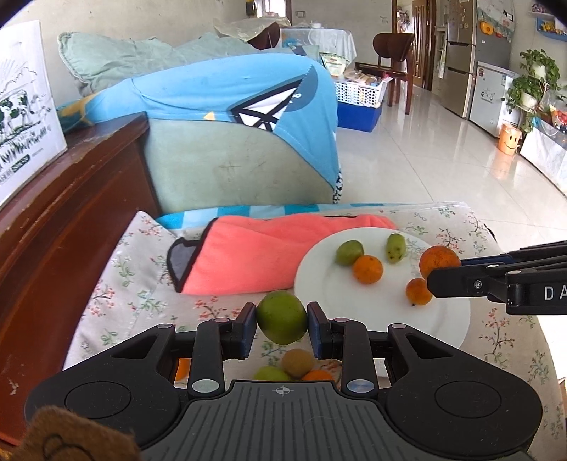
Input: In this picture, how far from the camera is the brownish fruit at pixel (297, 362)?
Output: 0.211 metres
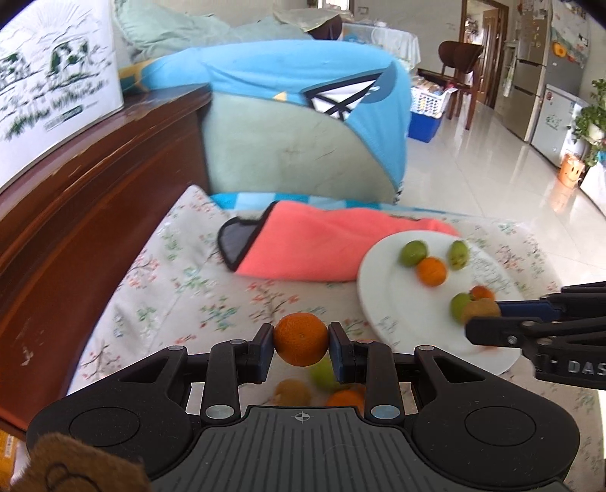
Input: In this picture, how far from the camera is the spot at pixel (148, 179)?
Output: 0.286 metres
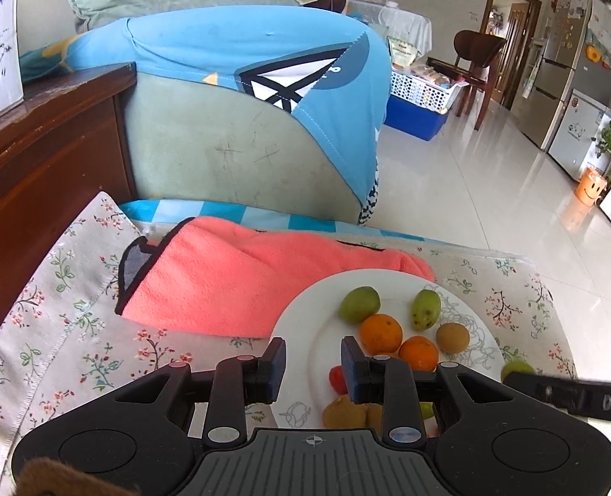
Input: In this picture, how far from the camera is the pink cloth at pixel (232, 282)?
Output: 0.250 metres
